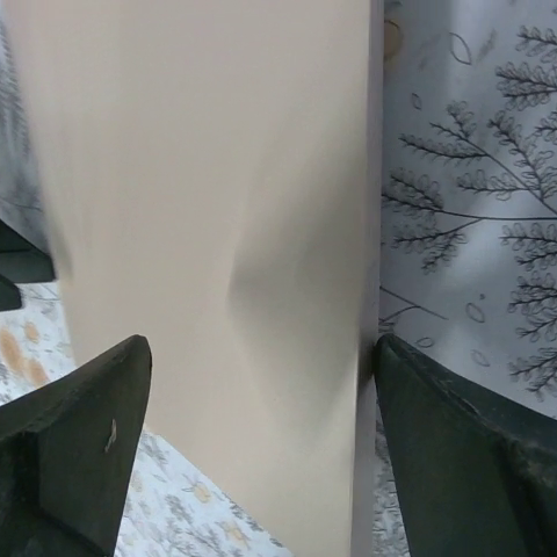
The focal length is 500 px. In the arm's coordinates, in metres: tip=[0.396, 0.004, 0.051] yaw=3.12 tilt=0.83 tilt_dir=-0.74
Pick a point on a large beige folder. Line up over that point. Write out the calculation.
Large beige folder: at (202, 101)
Where the gripper would land: (327, 307)
Gap right in the image: about -0.064 m
Gap up in the image: about 0.068 m
Image right, in the arm's axes = (cos(yaw), sin(yaw)) = (cos(3.12), sin(3.12)) = (-1.000, 0.022)
Image up, in the arm's axes = (-sin(yaw), cos(yaw)) = (-0.022, -1.000)
Move = gap right * image right + gap up * image up = -0.064 * (-1.000, 0.022) + 0.068 * (-0.022, -1.000) = (0.063, -0.069) m
New position = tip + move = (0.396, 0.004) + (0.063, -0.069) = (0.459, -0.065) m
Distance to move = sqrt(0.063^2 + (-0.069)^2) = 0.093 m
Already lined up (within 0.02 m)? 0.093 >= 0.02, so no
